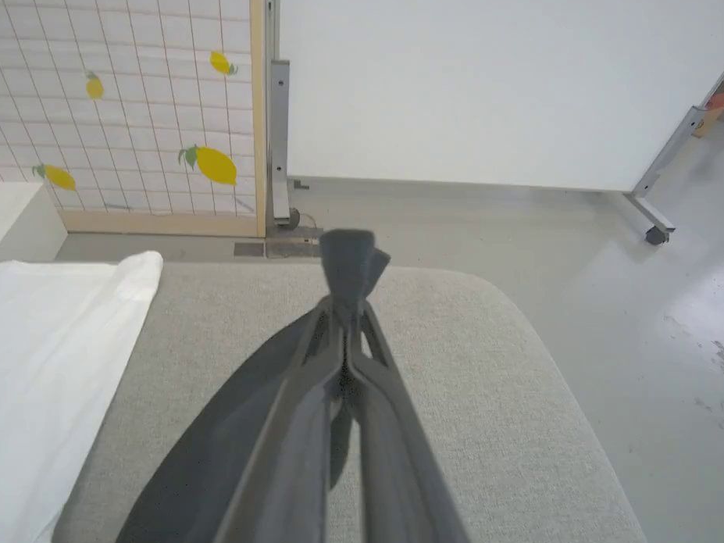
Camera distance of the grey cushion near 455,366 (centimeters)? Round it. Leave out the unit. 37
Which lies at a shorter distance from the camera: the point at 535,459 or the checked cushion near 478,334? not in this picture
